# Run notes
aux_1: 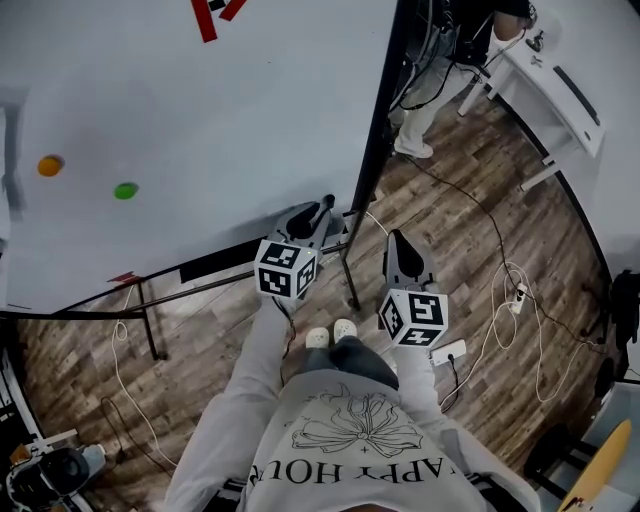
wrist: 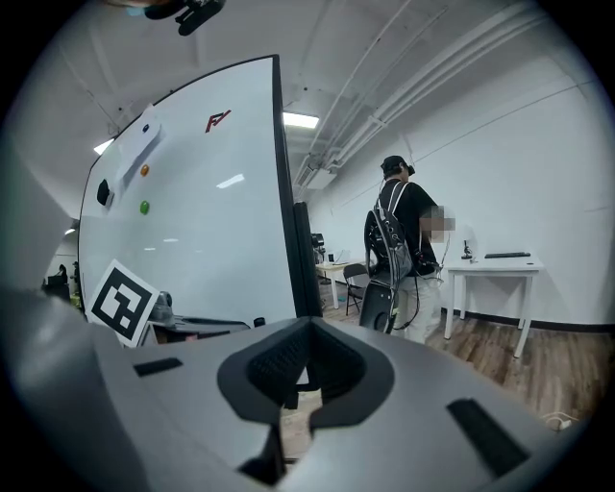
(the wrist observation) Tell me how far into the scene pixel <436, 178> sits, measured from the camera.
5.0 feet
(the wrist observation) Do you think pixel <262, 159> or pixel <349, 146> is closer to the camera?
Pixel <262, 159>
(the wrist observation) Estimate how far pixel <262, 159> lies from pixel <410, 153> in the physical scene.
8.6 feet
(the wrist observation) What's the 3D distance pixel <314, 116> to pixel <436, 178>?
6.2 feet
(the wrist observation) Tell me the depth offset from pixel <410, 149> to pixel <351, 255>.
5.4 feet
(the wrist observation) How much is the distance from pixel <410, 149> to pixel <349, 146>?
3.5 feet
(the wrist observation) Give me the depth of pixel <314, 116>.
5.3 feet
